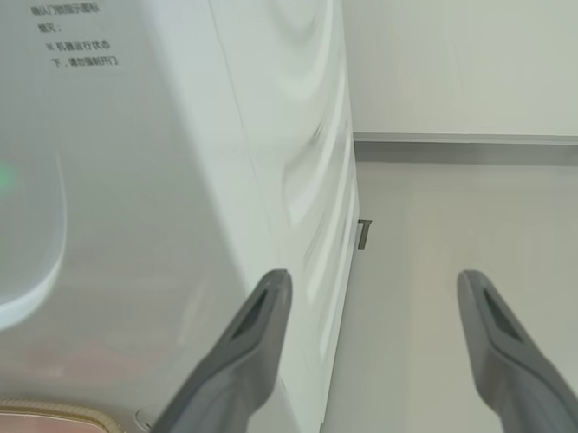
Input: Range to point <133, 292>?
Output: 0.293 m
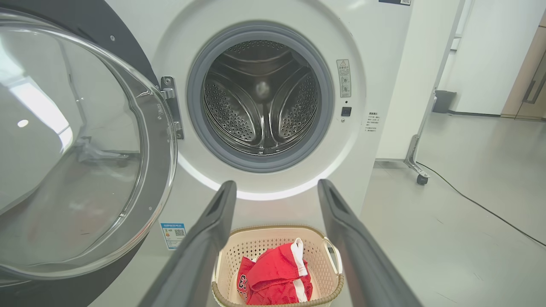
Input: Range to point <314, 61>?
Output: 0.428 m
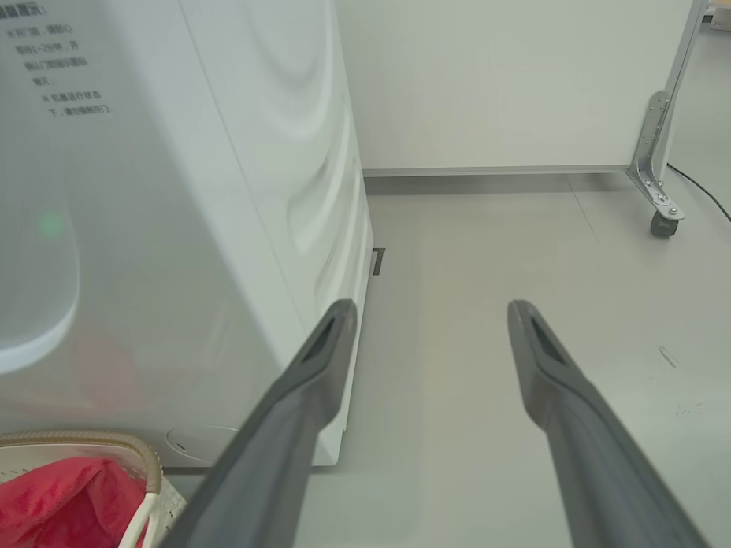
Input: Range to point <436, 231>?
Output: 0.847 m
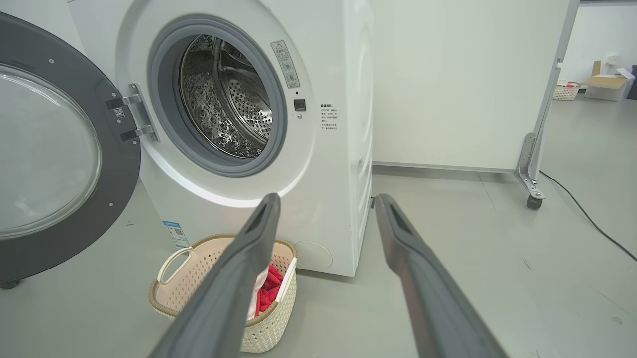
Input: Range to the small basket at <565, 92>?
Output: 2.225 m
